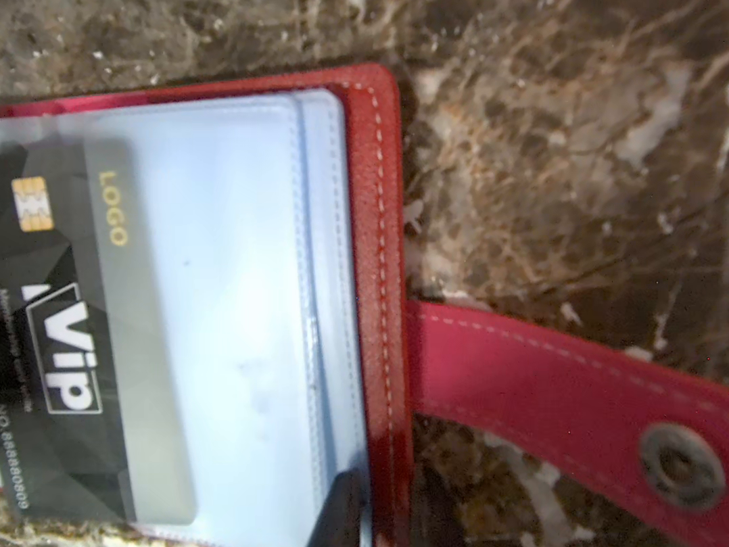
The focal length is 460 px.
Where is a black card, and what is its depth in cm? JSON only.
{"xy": [15, 197], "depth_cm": 10.2}
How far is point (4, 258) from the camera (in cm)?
10.6
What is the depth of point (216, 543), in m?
0.108
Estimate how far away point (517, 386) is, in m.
0.084
